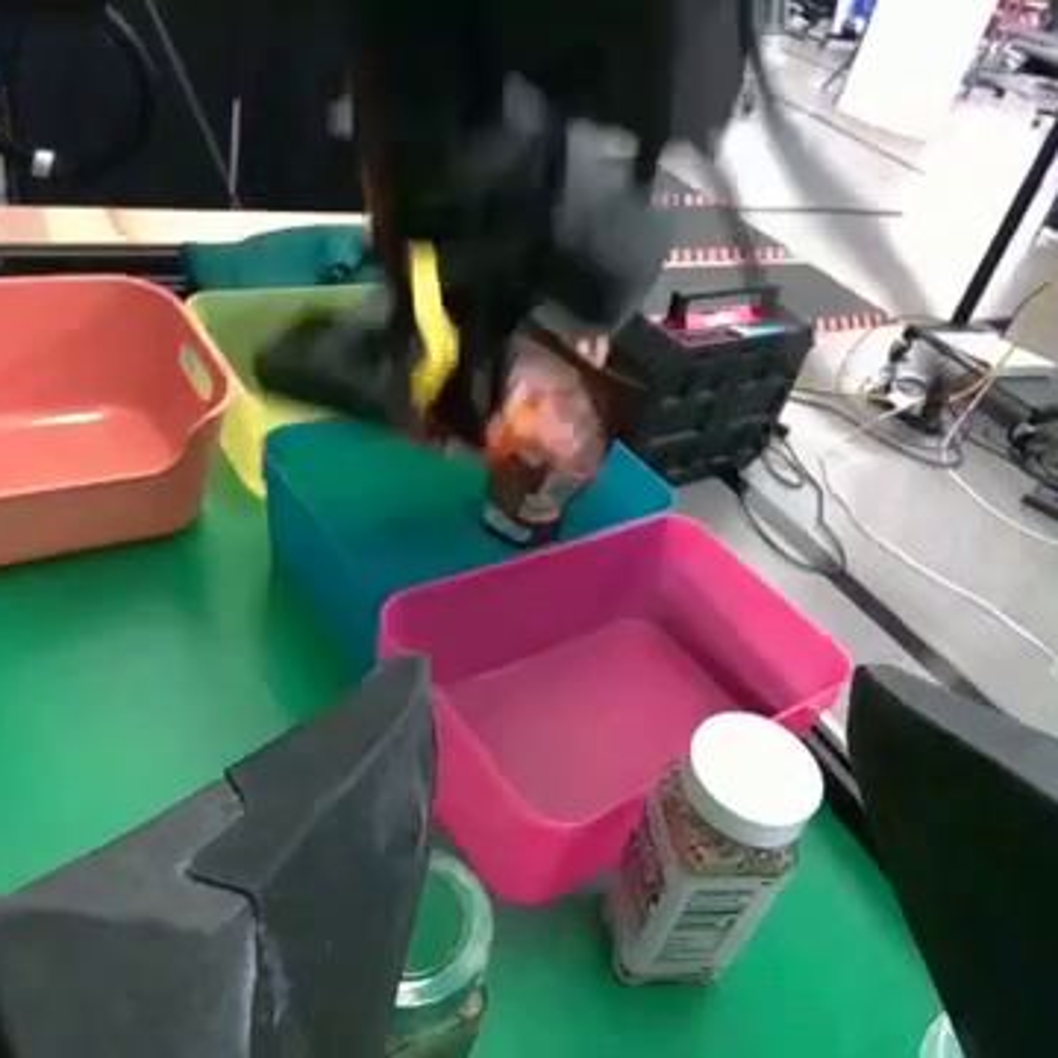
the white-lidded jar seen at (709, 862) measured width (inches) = 2.0
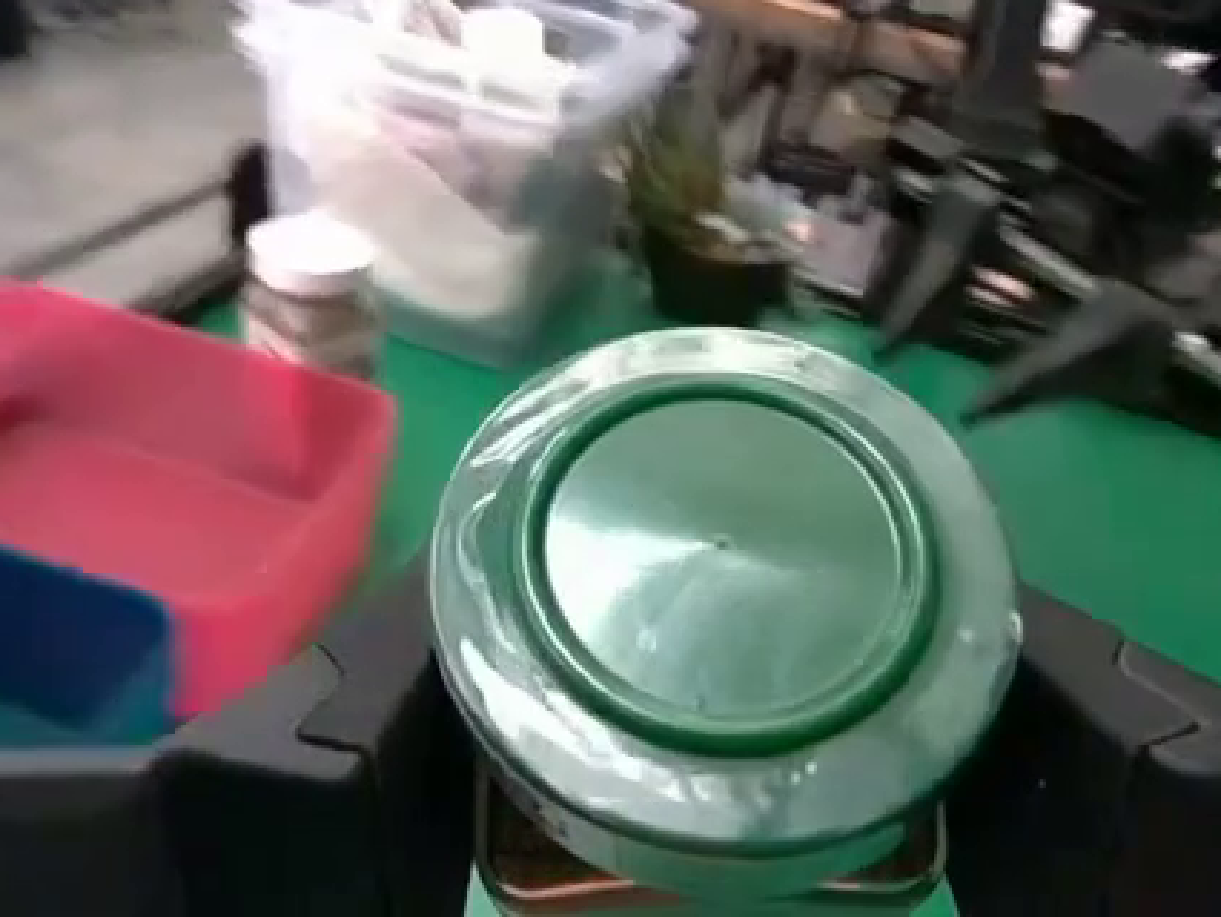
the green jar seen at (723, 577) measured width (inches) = 1.7
